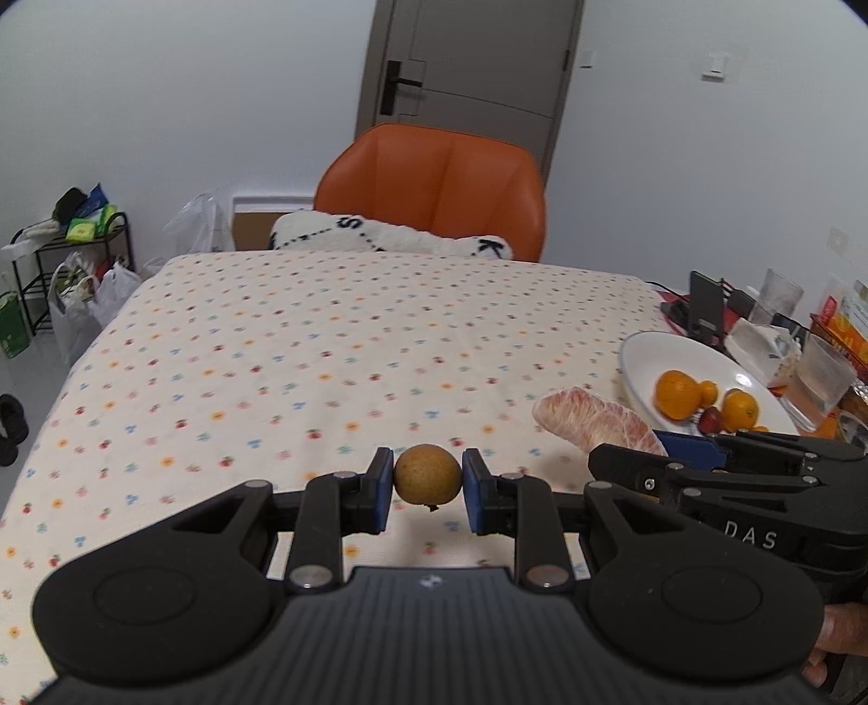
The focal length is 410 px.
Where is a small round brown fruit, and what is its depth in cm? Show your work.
Position in the image: (427, 474)
Endpoints: (419, 505), (437, 445)
Size in the image = √((437 - 419)² + (505 - 445)²) = 63 px
Physical size ≈ 2.3 cm
Depth = focal length · physical size / size in the image = 410 · 2.3 / 63 = 15.0 cm
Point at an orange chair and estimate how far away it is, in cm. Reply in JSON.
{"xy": [440, 189], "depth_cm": 80.6}
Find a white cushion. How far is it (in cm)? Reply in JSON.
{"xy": [390, 236], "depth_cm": 73.8}
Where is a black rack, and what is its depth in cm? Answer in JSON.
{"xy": [127, 238], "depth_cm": 133.5}
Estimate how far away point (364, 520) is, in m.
0.101
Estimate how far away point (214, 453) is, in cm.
21.0
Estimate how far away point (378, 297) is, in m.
0.399
